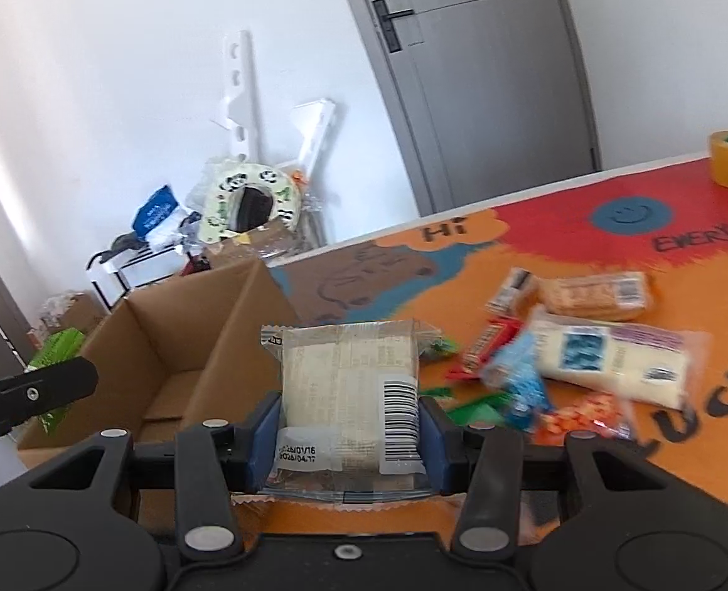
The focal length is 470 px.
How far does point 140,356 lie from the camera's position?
0.406m

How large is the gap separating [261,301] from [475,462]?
0.277m

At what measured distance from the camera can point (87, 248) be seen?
2203mm

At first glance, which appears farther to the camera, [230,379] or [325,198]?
[325,198]

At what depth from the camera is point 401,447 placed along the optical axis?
0.381ft

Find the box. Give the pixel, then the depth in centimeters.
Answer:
[184, 343], 42.2 centimeters

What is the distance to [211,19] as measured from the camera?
1.609 meters

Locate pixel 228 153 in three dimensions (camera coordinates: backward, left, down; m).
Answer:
(-1.911, 0.588, -0.619)

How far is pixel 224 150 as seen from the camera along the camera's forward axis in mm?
1909

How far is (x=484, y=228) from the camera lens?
20.10 inches

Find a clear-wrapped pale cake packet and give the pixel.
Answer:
(351, 381)

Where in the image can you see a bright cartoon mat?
(680, 230)

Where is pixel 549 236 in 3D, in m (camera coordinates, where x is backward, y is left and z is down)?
(-0.450, -0.190, -0.060)

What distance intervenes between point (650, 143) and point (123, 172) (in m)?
2.218

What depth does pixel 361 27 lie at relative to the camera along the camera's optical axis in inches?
64.01

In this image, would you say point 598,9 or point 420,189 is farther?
point 420,189

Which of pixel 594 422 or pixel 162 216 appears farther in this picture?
pixel 162 216

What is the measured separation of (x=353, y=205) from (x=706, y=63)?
1.514 metres

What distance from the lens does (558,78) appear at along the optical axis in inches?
65.99

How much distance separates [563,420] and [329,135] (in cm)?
180.2
